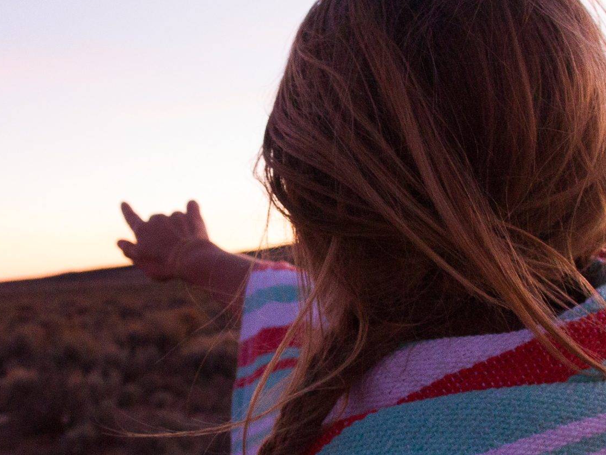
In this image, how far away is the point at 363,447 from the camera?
99 cm

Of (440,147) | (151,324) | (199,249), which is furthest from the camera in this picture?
(151,324)

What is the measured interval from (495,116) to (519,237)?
0.18 meters

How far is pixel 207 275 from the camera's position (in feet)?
6.52

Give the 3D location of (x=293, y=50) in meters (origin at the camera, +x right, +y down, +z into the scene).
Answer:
(-0.02, -0.26, 1.16)

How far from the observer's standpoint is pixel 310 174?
3.47ft

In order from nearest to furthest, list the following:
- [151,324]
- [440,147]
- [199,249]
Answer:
1. [440,147]
2. [199,249]
3. [151,324]

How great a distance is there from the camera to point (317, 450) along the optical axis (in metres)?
1.04

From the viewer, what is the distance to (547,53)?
3.53 ft

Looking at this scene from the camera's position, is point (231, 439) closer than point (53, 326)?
Yes

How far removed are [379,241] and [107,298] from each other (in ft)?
96.6

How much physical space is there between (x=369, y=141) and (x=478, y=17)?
0.22 meters

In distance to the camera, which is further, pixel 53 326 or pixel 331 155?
pixel 53 326

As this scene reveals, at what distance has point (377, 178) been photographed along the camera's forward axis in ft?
3.27

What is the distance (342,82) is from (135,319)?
17.4 m

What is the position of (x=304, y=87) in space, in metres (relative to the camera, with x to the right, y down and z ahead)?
(0.00, -0.19, 1.08)

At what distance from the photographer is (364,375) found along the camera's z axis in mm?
1060

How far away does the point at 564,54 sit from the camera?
109 centimetres

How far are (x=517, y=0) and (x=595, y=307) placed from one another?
0.43 m

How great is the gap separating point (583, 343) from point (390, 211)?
12.7 inches

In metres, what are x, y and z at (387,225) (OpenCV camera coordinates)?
(0.11, 0.00, 1.03)

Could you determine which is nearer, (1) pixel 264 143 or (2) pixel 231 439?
(1) pixel 264 143

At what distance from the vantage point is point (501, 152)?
3.45ft
